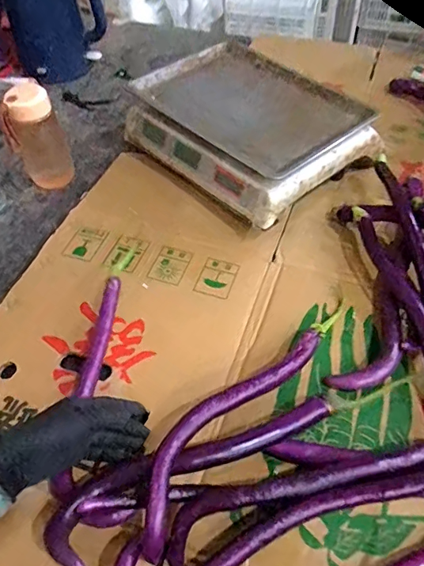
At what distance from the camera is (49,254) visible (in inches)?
26.76

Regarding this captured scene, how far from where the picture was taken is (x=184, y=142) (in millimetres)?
716

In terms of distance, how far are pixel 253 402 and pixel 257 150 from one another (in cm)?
36.3

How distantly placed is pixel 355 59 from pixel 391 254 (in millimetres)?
558

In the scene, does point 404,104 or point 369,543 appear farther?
point 404,104

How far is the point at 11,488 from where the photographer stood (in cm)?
40.2

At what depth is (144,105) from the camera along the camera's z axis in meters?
0.741

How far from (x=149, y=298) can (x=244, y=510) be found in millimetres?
288

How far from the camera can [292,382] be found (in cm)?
54.0

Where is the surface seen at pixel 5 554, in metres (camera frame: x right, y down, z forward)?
(-0.201, 0.263, 0.444)

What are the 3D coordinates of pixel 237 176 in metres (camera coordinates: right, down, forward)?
(0.036, -0.149, 0.658)

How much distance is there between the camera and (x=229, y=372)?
1.833ft

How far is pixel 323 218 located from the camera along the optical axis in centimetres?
71.0

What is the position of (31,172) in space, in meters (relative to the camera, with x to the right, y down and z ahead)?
(-0.307, -0.188, 0.798)

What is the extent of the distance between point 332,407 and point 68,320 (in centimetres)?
34.6

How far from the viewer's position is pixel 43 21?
970 mm

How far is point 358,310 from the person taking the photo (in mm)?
598

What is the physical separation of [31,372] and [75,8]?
78.5cm

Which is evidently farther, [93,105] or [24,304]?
[93,105]

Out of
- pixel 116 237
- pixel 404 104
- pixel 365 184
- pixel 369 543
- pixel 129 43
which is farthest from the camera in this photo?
pixel 129 43

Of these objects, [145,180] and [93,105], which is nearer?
[145,180]

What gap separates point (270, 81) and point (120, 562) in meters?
0.694

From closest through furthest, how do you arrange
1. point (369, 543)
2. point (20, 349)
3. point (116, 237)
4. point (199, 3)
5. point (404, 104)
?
point (369, 543), point (20, 349), point (116, 237), point (404, 104), point (199, 3)
